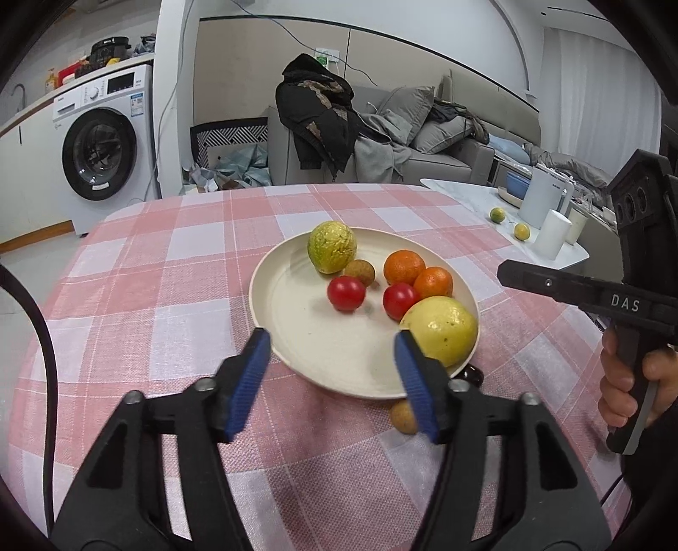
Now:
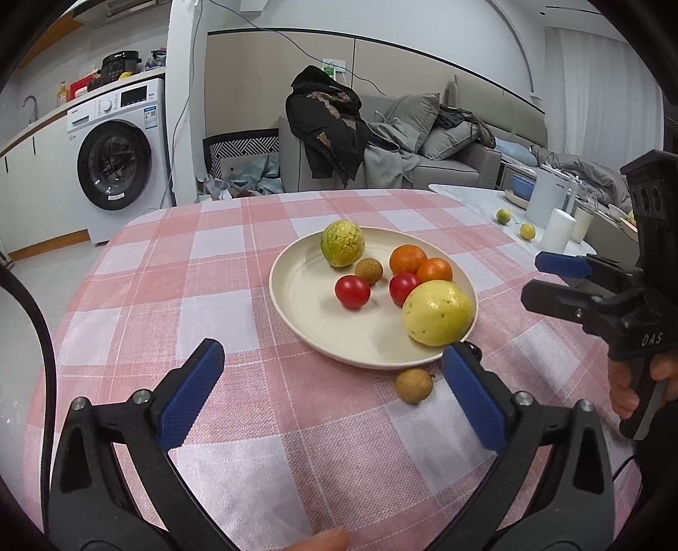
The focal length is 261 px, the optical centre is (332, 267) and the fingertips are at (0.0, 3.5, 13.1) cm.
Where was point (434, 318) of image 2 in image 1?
[436, 343]
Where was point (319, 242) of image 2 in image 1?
[306, 245]
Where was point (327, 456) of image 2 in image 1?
[316, 492]
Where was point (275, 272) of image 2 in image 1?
[257, 279]
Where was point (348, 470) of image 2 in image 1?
[339, 507]
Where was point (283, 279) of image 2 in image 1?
[265, 287]
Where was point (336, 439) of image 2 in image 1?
[326, 474]
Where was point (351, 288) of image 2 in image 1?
[341, 298]
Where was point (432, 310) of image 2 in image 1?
[434, 333]
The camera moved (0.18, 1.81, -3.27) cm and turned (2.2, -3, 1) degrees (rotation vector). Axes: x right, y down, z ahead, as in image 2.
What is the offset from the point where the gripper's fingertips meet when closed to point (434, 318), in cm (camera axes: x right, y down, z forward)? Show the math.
Match in image 1: (436, 343)
Lens distortion: small
Corrected for the turn = (436, 343) rotated by (-2.2, 3, -1) degrees = (455, 354)
Shift in y = 354 - 318 = 36 px
Pixels from centre = 354 - 267 = 87 px
Depth = (focal length * move down - pixels from centre * move ahead) / shift = (261 * 1.81 - 87 * (-3.27)) / 36 = (472.41 - (-284.49)) / 36 = 756.9 / 36 = 21.0 cm
Right of the camera ≈ 8.8 cm
Down from the camera ≈ 4.4 cm
Offset = (right, down, depth) - fingertips = (8.8, 4.4, 21.0) - (0.0, 3.5, 13.1) = (8.8, 0.9, 7.9) cm
Is that point where the fingertips would close? no
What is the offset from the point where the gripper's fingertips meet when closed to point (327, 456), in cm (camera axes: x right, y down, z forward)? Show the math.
Match in image 1: (316, 492)
Lens distortion: too large to triangulate
Depth by eye ≈ 15.0 cm
Right of the camera ≈ -0.3 cm
Down from the camera ≈ 13.4 cm
Offset = (right, down, depth) - fingertips = (-0.3, 13.4, 15.0) - (0.0, 3.5, 13.1) = (-0.3, 9.9, 1.9) cm
Is that point where the fingertips would close? no
